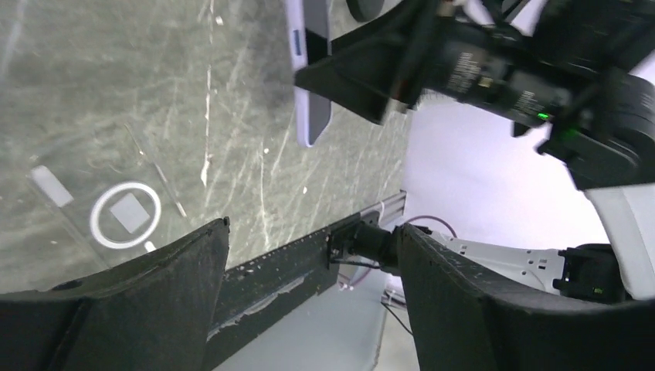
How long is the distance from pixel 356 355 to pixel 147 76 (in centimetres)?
81.1

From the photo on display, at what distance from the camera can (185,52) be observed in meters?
0.275

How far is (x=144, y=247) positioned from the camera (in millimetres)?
284

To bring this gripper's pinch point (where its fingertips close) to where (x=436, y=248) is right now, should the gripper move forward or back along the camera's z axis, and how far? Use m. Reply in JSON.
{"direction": "back", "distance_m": 0.041}

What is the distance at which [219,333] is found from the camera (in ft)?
1.251

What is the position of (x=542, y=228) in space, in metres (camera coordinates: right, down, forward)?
(0.473, 0.089, 0.724)

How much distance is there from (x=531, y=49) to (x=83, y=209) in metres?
0.340

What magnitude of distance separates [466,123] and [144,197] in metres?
0.710

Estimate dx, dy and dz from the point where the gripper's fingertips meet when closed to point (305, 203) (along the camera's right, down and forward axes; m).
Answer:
(-0.025, 0.006, 0.335)

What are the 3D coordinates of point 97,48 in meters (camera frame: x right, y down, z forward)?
(-0.154, -0.093, 0.221)

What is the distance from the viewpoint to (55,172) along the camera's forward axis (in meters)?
0.217

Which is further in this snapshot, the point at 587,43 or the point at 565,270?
the point at 565,270

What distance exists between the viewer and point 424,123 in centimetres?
82.2

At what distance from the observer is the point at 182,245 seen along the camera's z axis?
10.9cm

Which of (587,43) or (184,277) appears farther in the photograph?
(587,43)

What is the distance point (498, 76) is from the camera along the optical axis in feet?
0.807

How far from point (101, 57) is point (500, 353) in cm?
27.4

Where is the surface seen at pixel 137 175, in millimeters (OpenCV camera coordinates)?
(-151, -10, 264)

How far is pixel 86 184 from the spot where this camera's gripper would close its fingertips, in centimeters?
18.6

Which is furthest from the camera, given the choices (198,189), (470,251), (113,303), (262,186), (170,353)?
(470,251)

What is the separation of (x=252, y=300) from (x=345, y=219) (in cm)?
24.2

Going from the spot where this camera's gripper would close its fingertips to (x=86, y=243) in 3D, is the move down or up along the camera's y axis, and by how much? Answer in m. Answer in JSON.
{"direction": "down", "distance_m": 0.024}

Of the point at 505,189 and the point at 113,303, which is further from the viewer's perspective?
the point at 505,189

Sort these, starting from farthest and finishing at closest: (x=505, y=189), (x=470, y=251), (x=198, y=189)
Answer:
(x=505, y=189) > (x=470, y=251) > (x=198, y=189)

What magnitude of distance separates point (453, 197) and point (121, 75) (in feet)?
2.476

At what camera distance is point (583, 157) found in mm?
249

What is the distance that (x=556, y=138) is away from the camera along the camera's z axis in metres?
0.253
